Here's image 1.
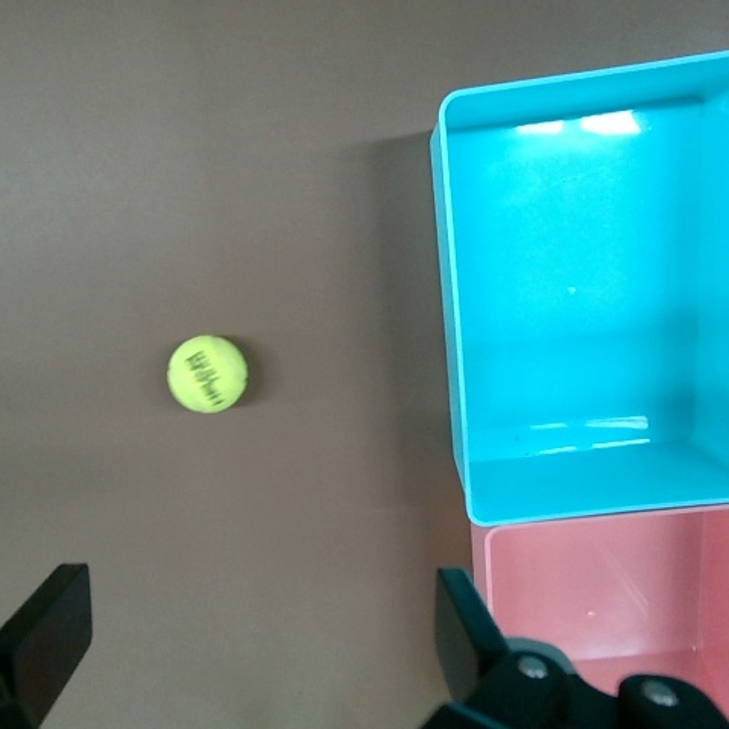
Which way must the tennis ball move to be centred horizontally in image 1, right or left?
Right
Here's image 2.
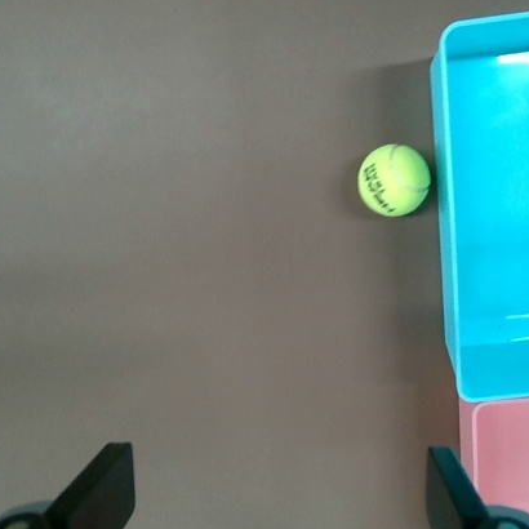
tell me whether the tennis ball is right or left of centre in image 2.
Right
